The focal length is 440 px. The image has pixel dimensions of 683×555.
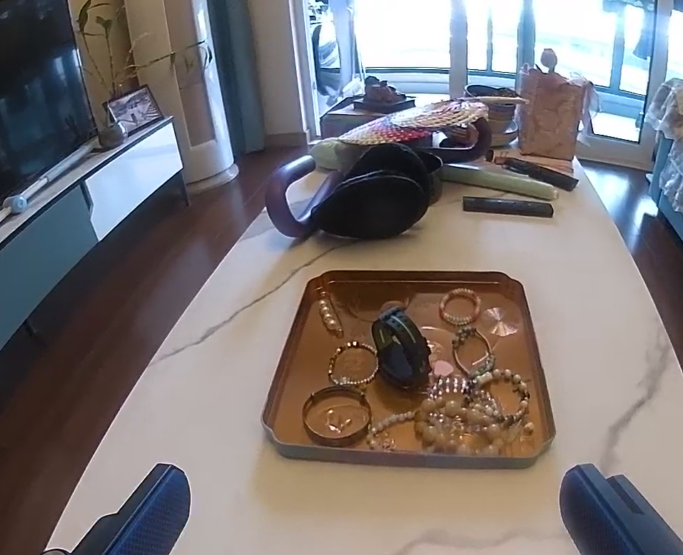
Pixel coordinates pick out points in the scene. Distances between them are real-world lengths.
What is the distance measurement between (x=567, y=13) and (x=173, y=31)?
2.065 m

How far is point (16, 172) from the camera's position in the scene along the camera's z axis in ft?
3.527

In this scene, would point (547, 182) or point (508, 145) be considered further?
point (508, 145)

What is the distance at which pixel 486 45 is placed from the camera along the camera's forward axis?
262.4 centimetres

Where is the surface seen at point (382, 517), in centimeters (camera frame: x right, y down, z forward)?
(2.9, 18.0, 29.5)

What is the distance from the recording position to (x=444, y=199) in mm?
717

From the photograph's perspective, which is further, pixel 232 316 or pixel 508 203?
pixel 508 203

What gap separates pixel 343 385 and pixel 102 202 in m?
1.274

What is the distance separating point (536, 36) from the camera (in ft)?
6.057

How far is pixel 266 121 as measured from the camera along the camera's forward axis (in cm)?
228.6

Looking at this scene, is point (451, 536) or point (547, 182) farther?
point (547, 182)

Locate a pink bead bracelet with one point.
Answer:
[459,306]

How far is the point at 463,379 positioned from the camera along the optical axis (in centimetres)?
39.2

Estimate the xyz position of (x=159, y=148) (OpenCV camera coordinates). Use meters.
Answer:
(-0.720, -0.529, 1.592)

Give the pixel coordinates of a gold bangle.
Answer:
(336,415)

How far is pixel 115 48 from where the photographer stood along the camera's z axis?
143.8cm

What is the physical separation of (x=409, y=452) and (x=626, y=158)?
2338 millimetres

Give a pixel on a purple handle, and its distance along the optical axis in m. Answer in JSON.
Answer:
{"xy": [278, 196], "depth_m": 0.589}

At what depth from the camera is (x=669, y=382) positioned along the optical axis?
1.174 ft

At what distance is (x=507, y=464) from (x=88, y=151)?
1592 mm

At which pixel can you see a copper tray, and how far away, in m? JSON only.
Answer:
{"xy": [293, 383], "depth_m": 0.417}

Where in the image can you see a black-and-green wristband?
[402, 349]
